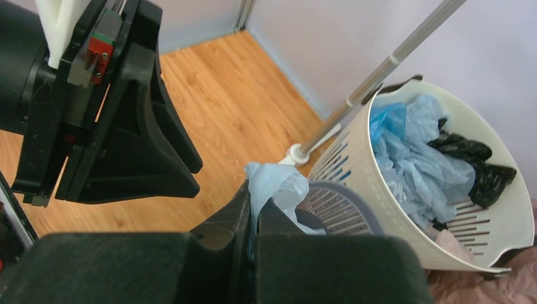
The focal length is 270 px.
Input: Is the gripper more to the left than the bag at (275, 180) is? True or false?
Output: true
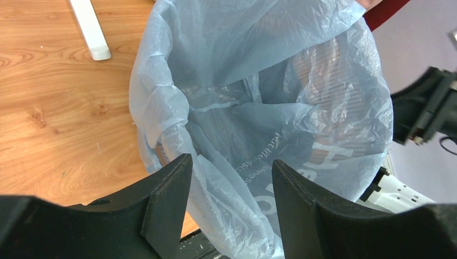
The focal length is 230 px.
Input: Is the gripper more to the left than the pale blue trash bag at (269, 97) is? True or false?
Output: true
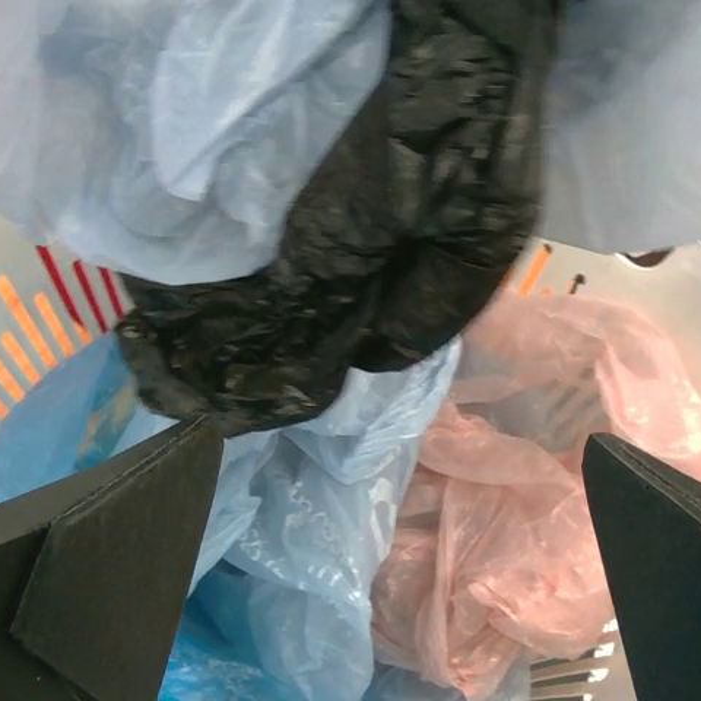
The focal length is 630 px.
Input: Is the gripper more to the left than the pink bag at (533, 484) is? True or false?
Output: true
